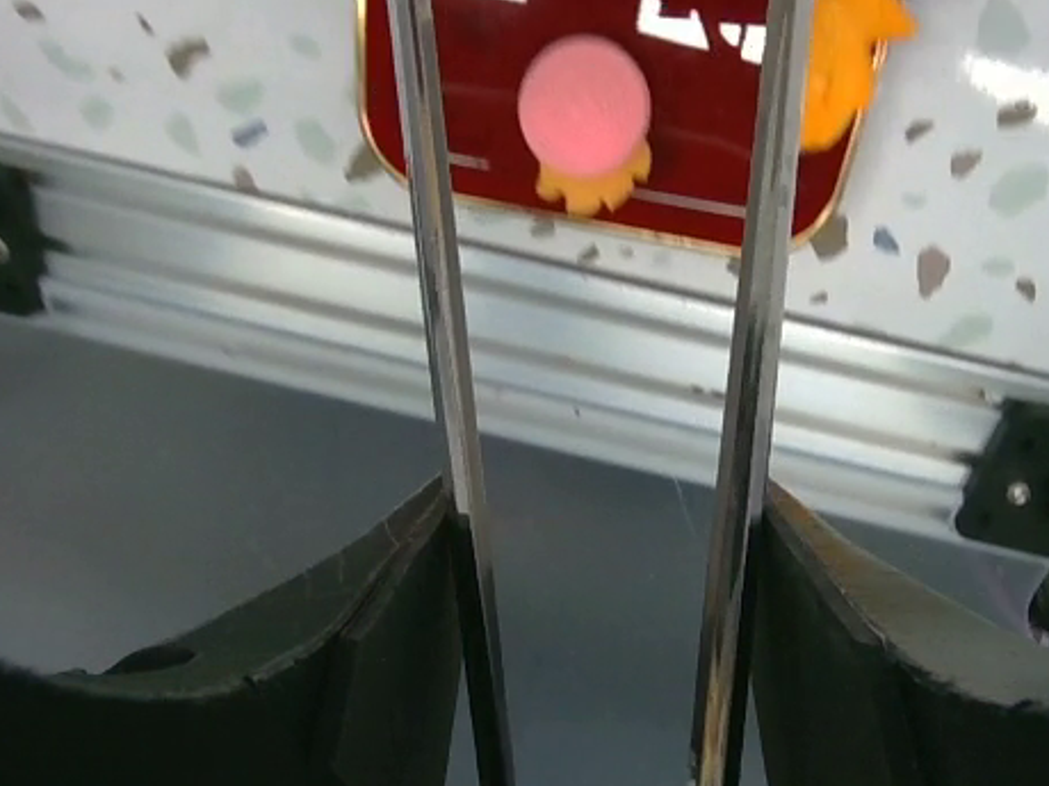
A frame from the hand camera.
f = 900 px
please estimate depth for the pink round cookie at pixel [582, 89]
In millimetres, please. 294 mm
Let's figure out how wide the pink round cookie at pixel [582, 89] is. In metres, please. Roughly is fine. 0.04 m
